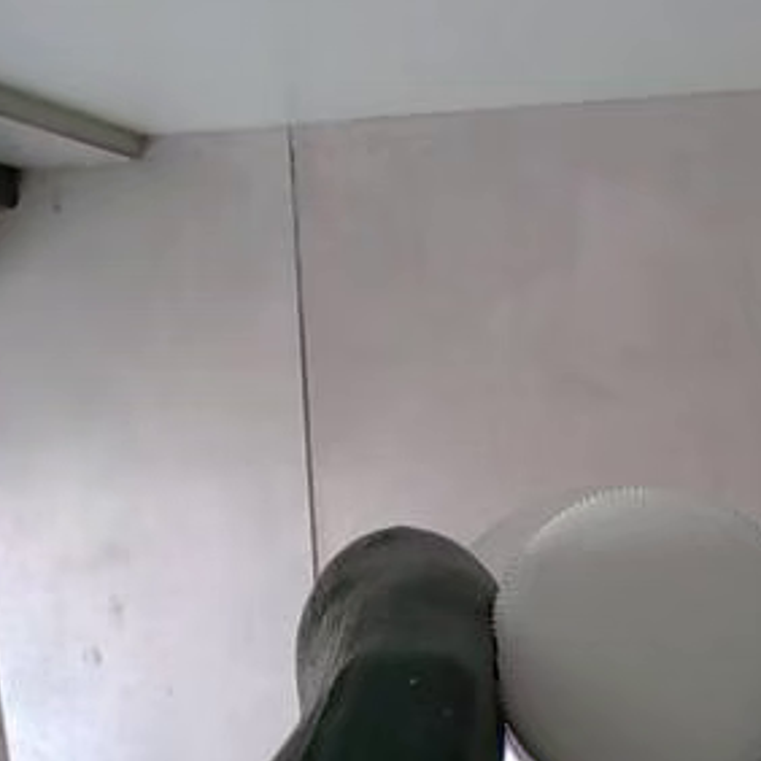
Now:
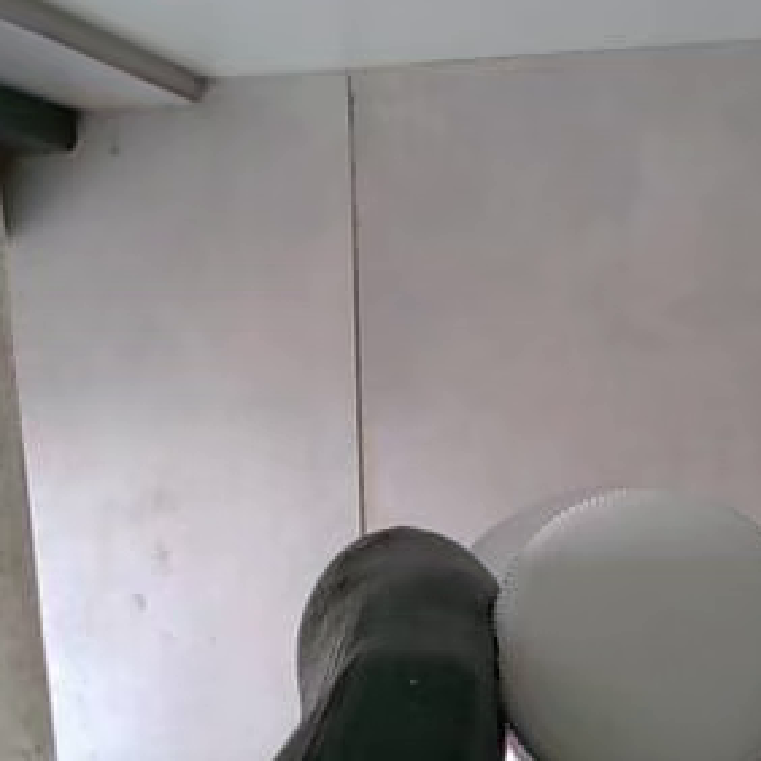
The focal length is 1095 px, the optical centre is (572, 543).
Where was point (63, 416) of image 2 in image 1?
[13, 470]
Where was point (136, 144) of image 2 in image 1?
[78, 201]
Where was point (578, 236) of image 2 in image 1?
[522, 287]
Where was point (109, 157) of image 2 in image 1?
[51, 215]
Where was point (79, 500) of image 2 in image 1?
[32, 555]
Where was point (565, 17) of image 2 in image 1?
[500, 77]
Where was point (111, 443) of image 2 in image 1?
[63, 498]
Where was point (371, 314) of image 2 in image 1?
[318, 367]
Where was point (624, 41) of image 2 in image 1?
[562, 96]
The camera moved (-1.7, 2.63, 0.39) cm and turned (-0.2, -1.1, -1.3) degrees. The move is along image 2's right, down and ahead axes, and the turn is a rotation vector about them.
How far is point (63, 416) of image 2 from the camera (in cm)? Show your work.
Match in image 1: (13, 470)
Lens distortion: small
Without the rotation = (13, 470) rotated by (0.2, 1.1, 1.3) degrees = (41, 455)
Parallax in y = 455 - 416 = 39 px
Pixels from centre = 455 - 543 = -88 px
Depth = (focal length × move down - pixels from centre × move ahead) / parallax = (1095 × 2.63 - (-88) × 0.39) / 39 = (2879.85 - (-34.32)) / 39 = 2914.17 / 39 = 74.7 cm
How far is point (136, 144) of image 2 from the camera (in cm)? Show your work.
Match in image 1: (78, 201)
Lens distortion: small
Without the rotation = (78, 201) rotated by (0.2, 1.1, 1.3) degrees = (110, 189)
Parallax in y = 189 - 144 = 45 px
Pixels from centre = 189 - 543 = -354 px
Depth = (focal length × move down - pixels from centre × move ahead) / parallax = (1095 × 2.63 - (-354) × 0.39) / 45 = (2879.85 - (-138.06)) / 45 = 3017.91 / 45 = 67.1 cm
